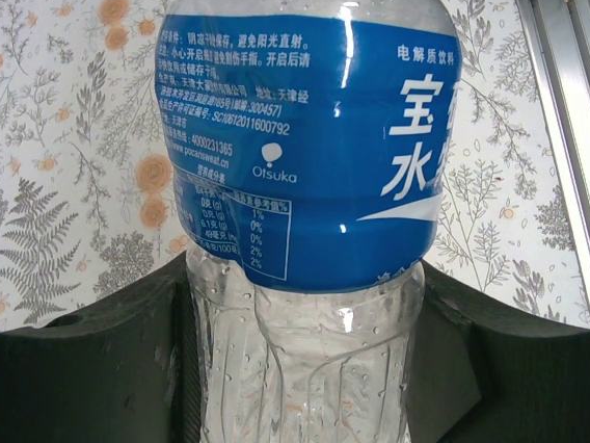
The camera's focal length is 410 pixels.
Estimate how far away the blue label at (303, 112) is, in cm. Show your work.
True span ≈ 4.5 cm
Edges: (291, 289), (311, 18)
Span in pixels = sqrt((311 - 291)^2 + (289 - 18)^2) = 272 px
Distance = focal length * true span / span in pixels = 410 * 4.5 / 272 = 6.8 cm
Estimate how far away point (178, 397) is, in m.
0.098
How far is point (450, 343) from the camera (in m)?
0.075
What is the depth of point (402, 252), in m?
0.078
